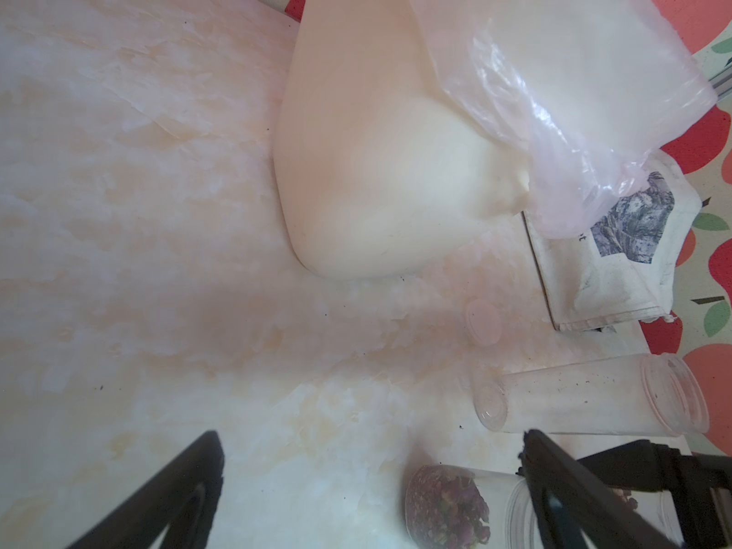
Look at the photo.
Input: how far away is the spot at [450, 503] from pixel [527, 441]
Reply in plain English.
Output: The 3D distance between pixel [527, 441] and the spot at [450, 503] comes to 16.1 cm.
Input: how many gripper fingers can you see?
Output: there are two gripper fingers in view.
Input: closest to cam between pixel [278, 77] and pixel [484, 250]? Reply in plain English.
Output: Of pixel [278, 77] and pixel [484, 250], the one in front from the camera's view is pixel [278, 77].
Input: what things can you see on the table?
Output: a cream-coloured rounded object, a thin plastic bag, a white packet with a dark picture, clear plastic containers, some dried reddish bits
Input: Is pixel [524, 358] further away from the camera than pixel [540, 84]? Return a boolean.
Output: True
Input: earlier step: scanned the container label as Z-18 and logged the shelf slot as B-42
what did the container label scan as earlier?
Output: Z-18
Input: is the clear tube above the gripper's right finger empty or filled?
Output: looks empty
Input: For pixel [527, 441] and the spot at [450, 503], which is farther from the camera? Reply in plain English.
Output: For pixel [527, 441] versus the spot at [450, 503], the deeper object is the spot at [450, 503].
